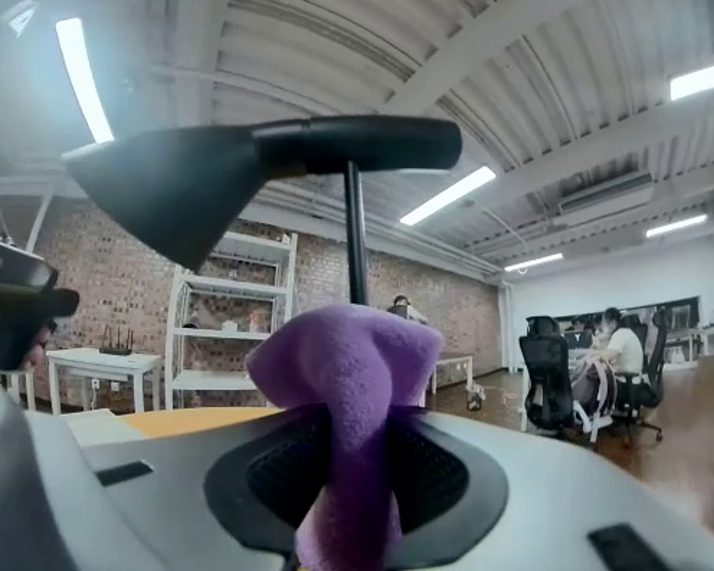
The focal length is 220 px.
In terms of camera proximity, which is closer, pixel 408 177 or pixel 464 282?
pixel 408 177

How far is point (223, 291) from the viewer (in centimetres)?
197.3

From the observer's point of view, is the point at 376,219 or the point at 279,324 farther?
the point at 376,219

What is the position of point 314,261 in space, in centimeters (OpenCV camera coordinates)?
(-52.8, -30.8, 266.3)

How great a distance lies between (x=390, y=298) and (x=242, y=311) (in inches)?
77.69

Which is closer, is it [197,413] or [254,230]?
[197,413]

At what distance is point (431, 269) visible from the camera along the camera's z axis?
3.686m

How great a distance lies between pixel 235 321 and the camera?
2063mm

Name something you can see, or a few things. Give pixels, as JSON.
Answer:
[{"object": "purple cloth", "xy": [343, 397]}]

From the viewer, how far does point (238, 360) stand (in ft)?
6.529

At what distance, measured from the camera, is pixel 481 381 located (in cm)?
342.5

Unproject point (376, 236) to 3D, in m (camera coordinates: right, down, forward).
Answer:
(0.284, -0.723, 3.145)

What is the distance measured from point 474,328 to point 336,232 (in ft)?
10.758

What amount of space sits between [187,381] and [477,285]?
4995 mm

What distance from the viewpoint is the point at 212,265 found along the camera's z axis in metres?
2.055

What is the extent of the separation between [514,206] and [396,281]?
2.105 meters

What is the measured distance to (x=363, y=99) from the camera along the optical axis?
155.6cm

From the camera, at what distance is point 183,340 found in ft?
5.792
